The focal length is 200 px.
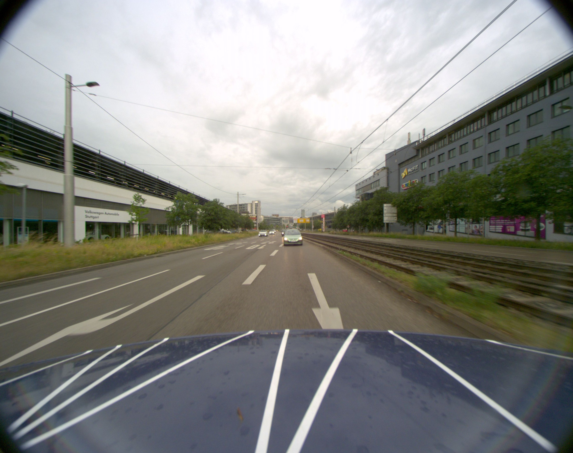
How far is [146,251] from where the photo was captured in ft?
42.4

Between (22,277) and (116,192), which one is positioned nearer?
(22,277)

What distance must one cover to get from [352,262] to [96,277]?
1013 centimetres

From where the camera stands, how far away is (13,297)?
5.53 meters

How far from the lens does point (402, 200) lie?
36364mm

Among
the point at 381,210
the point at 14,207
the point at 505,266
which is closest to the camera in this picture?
the point at 505,266

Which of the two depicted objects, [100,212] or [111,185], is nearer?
[100,212]

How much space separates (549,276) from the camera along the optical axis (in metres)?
6.86

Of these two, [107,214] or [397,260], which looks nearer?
[397,260]

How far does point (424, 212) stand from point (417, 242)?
11093 mm

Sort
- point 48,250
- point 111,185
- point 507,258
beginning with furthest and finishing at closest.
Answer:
point 111,185 > point 507,258 > point 48,250

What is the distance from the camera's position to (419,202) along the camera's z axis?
1349 inches

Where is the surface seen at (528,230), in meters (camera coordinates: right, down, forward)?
(34.81, 0.27, 29.14)

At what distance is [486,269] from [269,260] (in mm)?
8939

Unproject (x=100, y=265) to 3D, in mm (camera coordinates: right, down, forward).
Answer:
(-8655, 1712, 9319)

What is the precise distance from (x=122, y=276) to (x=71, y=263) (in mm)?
3310

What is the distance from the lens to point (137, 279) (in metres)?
7.24

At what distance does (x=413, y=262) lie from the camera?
9.75 meters

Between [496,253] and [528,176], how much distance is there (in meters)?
12.8

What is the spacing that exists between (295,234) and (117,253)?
46.5ft

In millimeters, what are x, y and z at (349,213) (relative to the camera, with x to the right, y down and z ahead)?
(19234, -4765, 62757)

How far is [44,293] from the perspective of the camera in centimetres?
580

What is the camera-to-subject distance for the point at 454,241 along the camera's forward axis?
77.6 ft
